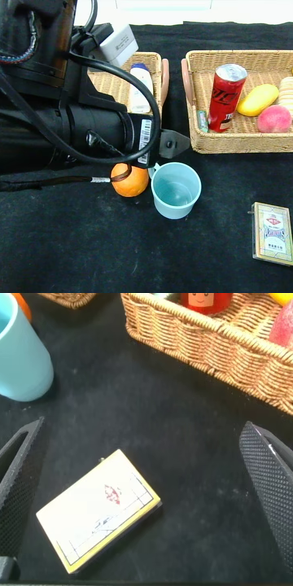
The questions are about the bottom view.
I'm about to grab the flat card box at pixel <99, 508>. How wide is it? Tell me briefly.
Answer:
It's about 62 millimetres across.
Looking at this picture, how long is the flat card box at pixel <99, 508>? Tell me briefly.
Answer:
Roughly 97 millimetres.
